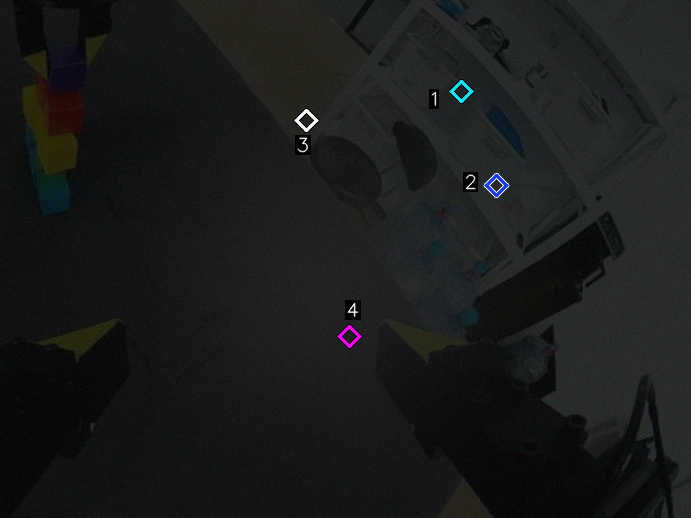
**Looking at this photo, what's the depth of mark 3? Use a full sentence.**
From the viewpoint of this photo, mark 3 is 181.5 cm away.

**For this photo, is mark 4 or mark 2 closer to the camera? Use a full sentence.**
Of mark 4 and mark 2, the camera is closer to mark 4.

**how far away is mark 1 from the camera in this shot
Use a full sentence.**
The picture puts mark 1 at a depth of 151.2 cm.

